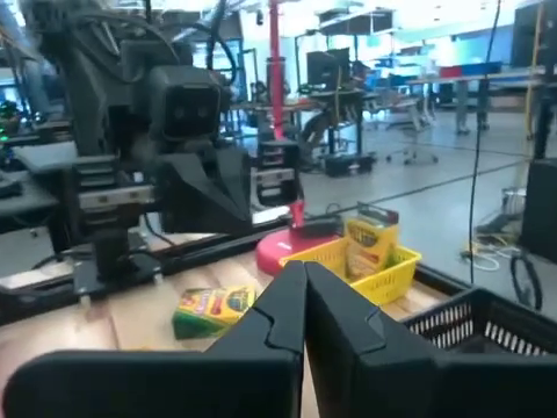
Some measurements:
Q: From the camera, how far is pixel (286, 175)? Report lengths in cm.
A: 33.3cm or so.
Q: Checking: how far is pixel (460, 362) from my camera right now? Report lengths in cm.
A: 3.4cm or so.
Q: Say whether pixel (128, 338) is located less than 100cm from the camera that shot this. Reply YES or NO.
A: YES
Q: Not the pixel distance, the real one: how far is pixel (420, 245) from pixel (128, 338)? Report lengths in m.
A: I'd say 2.376m.
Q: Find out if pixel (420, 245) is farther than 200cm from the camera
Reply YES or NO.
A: YES
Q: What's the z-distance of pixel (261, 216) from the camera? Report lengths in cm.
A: Depth: 81.2cm.
